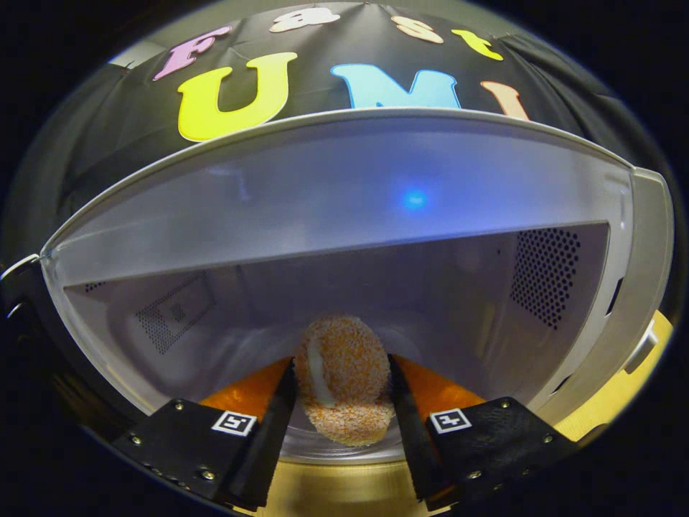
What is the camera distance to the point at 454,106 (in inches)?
16.14

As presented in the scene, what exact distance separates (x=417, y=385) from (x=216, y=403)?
3.78 inches

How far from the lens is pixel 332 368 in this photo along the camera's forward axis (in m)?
0.110

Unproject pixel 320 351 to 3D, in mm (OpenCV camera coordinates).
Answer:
(-13, 58, 116)

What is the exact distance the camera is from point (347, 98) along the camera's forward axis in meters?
0.402

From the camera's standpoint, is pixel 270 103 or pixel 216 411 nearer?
pixel 216 411

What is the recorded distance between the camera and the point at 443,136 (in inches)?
2.69

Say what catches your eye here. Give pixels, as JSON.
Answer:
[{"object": "microwave", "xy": [339, 194]}]

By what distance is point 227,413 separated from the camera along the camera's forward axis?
0.190 ft

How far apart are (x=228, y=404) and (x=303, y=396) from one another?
0.047 m

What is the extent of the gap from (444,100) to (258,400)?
0.680 m

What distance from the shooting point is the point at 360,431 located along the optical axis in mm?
89

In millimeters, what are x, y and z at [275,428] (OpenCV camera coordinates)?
(-27, 77, 65)

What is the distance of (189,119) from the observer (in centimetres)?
36.6

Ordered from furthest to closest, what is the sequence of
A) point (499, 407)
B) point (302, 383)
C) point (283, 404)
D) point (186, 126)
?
point (186, 126)
point (302, 383)
point (283, 404)
point (499, 407)

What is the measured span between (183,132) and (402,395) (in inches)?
25.91

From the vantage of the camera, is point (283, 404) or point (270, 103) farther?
point (270, 103)

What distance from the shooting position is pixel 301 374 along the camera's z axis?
4.43 inches
